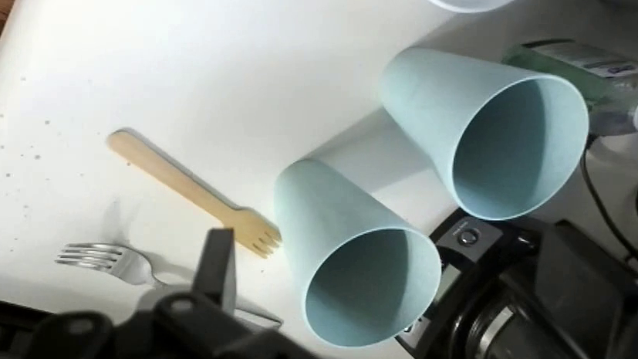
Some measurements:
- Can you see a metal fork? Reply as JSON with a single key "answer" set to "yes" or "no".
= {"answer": "yes"}
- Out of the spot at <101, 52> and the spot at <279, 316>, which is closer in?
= spot at <101, 52>
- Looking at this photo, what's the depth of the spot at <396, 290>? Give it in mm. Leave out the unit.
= 375
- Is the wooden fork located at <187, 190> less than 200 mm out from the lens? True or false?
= False.
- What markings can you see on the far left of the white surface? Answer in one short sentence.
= There are small dark specks scattered on it.
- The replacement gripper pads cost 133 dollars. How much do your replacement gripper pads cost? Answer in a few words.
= 133 dollars
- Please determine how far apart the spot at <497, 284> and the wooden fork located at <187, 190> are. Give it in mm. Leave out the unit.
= 266
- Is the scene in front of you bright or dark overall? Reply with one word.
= Bright
